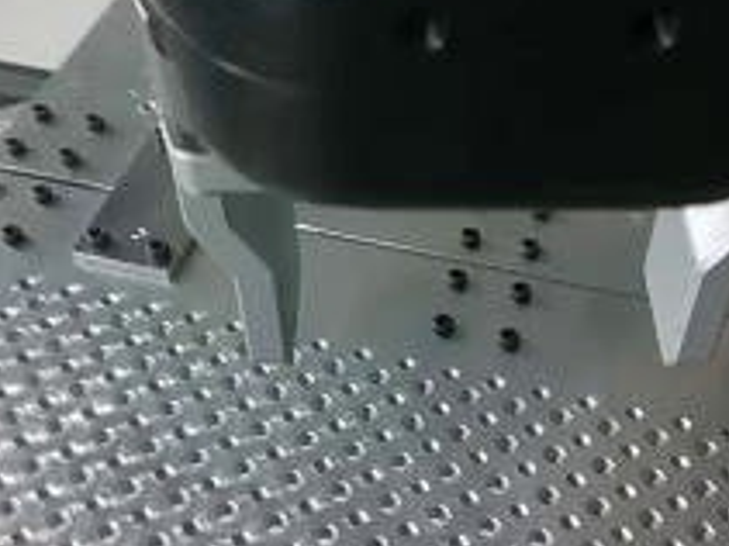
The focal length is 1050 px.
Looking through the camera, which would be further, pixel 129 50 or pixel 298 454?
pixel 129 50

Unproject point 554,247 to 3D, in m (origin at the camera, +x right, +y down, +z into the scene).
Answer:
(0.093, -0.013, 0.511)

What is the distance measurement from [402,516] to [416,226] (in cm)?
16.5

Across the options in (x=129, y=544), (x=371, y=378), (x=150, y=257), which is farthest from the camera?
(x=150, y=257)

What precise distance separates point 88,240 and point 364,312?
135mm

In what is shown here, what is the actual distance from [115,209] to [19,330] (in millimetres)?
78

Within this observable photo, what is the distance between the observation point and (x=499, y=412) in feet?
1.444

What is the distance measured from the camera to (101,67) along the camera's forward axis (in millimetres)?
607

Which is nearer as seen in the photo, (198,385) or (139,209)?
(198,385)

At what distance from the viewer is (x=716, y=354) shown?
18.29 inches

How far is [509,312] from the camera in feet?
1.576

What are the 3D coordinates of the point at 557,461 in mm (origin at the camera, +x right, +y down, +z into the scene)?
(80, 78, 428)

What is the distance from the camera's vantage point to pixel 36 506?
1.348 feet

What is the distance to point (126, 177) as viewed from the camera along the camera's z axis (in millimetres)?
531

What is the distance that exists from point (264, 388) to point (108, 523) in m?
0.084

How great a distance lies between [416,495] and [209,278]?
15.1 cm

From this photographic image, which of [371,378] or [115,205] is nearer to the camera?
[371,378]

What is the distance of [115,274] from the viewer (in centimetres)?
49.6

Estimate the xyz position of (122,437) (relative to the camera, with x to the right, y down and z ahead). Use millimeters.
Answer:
(-99, 67, 432)

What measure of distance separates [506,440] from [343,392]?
7.2 cm

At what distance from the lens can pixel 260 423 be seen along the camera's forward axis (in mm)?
438

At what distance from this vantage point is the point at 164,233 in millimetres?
506

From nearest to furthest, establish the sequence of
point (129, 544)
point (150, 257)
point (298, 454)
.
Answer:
1. point (129, 544)
2. point (298, 454)
3. point (150, 257)
